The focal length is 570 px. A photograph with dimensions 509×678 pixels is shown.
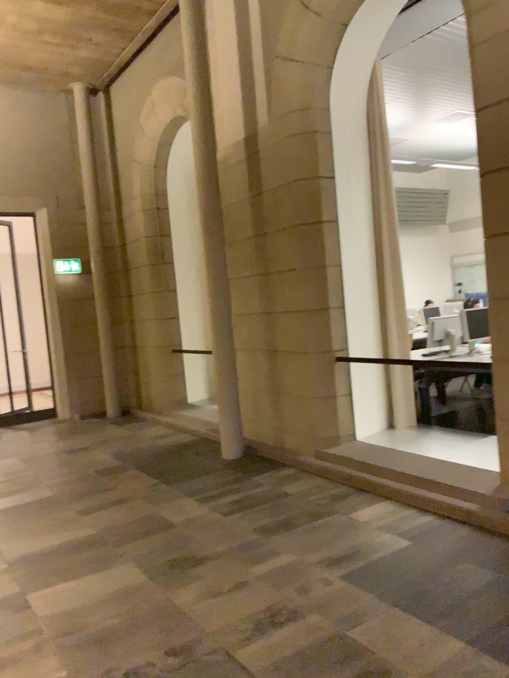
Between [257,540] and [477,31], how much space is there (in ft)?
11.1

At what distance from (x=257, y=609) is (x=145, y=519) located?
1508 millimetres

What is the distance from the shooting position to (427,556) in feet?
10.1

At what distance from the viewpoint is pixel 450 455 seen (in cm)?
435

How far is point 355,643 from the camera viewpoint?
236cm

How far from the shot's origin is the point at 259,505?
407cm

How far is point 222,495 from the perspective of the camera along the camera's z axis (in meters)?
4.36

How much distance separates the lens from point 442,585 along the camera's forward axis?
2.76 metres

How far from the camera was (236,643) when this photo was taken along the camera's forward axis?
2432mm

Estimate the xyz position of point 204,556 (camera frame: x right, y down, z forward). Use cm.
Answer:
(-29, 132, 331)

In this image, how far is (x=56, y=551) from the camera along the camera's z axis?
11.7 ft

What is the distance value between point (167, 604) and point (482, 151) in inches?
125

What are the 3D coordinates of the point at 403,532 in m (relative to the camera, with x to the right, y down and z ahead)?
(0.90, 1.21, 3.42)

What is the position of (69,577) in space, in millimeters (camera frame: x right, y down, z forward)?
(-1041, 1388, 3189)

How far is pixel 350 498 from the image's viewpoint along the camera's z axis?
4.11 m
